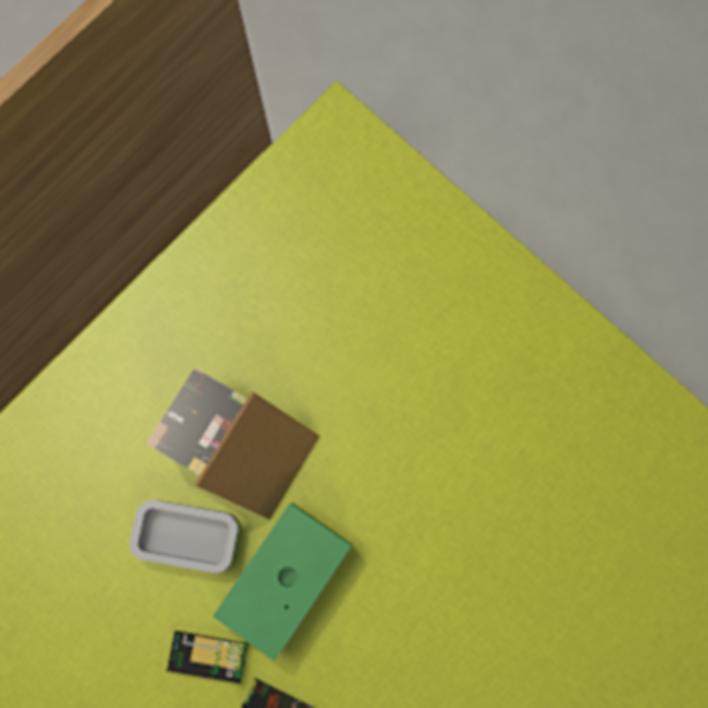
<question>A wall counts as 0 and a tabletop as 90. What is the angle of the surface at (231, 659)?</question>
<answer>90°</answer>
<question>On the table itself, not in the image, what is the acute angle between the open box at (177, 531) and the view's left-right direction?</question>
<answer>10°</answer>
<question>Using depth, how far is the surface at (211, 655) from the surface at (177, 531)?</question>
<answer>13 cm</answer>
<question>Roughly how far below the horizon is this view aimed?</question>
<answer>81°</answer>
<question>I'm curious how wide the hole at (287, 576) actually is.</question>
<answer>2 cm</answer>
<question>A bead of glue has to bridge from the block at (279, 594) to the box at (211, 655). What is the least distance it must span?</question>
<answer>1 cm</answer>
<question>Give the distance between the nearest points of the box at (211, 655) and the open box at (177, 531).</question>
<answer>6 cm</answer>
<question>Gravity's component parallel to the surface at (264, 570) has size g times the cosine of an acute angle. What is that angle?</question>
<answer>90°</answer>
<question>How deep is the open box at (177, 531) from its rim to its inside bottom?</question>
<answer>2 cm</answer>
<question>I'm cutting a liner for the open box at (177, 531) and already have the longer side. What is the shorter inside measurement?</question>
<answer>4 cm</answer>
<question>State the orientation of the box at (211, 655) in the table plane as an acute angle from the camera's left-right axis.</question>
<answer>10°</answer>
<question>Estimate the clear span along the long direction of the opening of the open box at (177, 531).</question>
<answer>9 cm</answer>
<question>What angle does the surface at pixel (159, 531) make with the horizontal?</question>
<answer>0°</answer>
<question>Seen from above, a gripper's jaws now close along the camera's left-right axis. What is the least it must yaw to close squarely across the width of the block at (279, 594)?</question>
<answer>35°</answer>
